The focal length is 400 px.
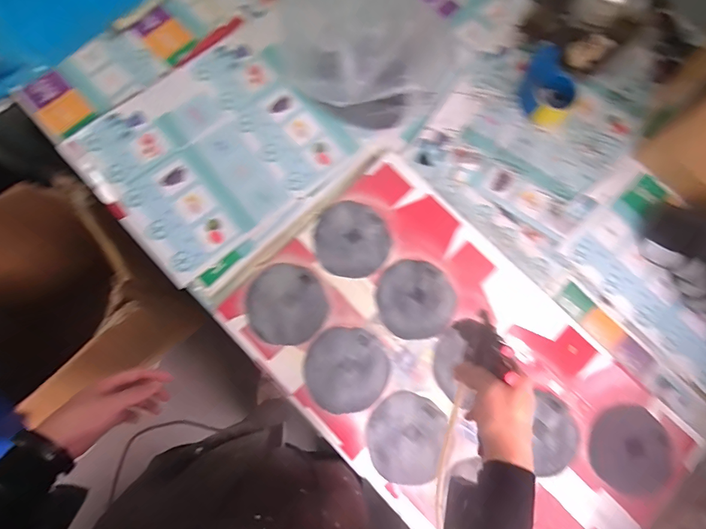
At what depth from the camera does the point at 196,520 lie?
39.8cm

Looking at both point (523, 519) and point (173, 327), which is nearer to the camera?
point (523, 519)

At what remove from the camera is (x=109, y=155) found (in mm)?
816

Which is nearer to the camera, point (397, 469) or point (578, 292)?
point (397, 469)

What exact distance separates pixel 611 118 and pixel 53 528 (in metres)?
1.183

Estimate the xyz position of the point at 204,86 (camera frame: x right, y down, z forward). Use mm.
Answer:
(-314, -378, 857)

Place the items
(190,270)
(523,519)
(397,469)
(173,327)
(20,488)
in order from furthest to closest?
(173,327) → (190,270) → (397,469) → (20,488) → (523,519)

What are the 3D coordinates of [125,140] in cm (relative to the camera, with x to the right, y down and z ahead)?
(-45.7, -25.1, 82.0)

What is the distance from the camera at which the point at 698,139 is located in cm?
68.9

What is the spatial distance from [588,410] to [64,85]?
124.2cm

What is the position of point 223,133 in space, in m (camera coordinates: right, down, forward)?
(-0.263, -0.269, 0.823)

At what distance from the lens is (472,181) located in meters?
0.801

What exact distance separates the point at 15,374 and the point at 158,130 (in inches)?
36.55

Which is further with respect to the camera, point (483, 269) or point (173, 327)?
point (173, 327)

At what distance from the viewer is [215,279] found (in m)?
0.761

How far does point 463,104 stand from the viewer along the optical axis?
844 mm

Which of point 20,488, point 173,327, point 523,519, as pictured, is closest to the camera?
point 523,519

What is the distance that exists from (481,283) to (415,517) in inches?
16.53

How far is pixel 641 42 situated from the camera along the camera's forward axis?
35.05 inches

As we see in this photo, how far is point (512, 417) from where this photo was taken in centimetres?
40.6

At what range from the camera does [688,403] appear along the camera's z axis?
706mm

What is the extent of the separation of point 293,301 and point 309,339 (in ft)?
0.241

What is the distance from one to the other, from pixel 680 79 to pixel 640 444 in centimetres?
72.7
